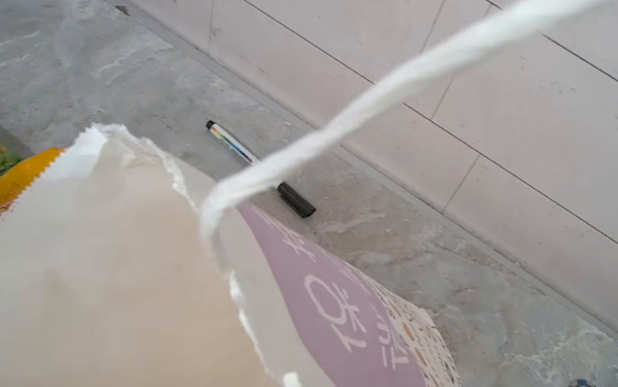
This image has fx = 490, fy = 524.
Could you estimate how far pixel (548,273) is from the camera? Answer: ~51.5 cm.
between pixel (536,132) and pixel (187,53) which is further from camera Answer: Pixel (187,53).
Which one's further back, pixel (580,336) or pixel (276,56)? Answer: Pixel (276,56).
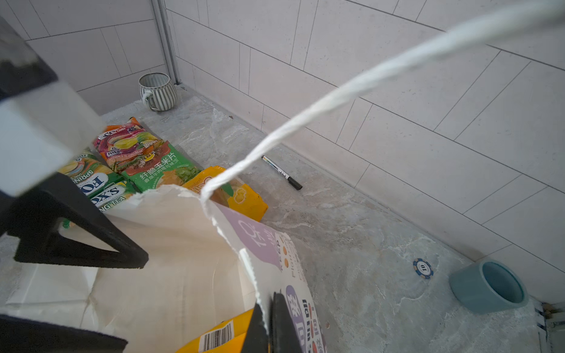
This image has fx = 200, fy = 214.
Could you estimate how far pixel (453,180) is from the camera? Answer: ~43.9 cm.
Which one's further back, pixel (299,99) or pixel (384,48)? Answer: Pixel (299,99).
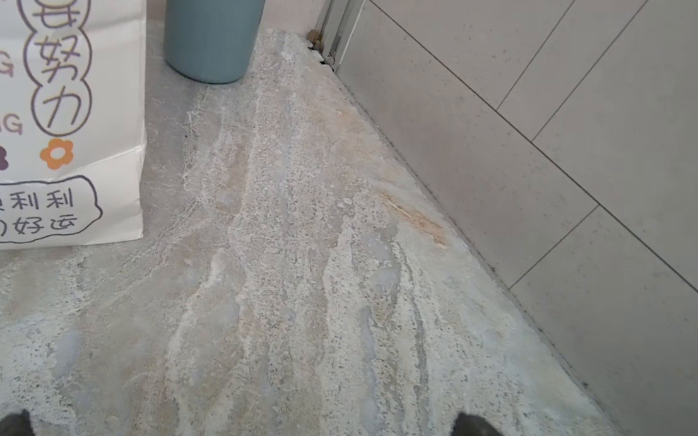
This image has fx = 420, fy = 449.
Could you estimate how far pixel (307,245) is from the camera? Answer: ~26.1 cm.
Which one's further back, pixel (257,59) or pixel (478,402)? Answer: Pixel (257,59).
